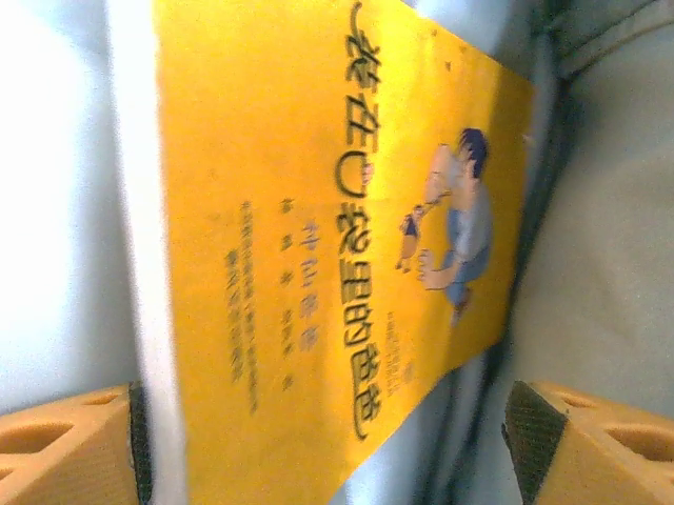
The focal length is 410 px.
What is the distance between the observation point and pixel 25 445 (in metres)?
0.071

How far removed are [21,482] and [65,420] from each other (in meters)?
0.018

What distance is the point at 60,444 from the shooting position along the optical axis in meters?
0.064

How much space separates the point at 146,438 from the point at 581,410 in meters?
0.085

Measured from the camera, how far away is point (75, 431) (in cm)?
6.8

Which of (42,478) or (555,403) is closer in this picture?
(42,478)

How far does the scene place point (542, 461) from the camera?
79 millimetres

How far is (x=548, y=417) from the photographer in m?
0.077

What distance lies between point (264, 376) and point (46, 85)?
0.076 metres

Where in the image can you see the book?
[316, 231]

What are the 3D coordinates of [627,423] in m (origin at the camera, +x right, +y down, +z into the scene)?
(0.050, 0.030, 0.071)

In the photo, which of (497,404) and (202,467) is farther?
(497,404)

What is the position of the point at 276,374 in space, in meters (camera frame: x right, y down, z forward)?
(-0.015, 0.029, 0.097)

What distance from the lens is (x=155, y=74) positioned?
0.072 meters

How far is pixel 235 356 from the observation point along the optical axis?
88 mm

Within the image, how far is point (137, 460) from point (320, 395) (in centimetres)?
4.6

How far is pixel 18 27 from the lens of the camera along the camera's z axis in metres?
0.077
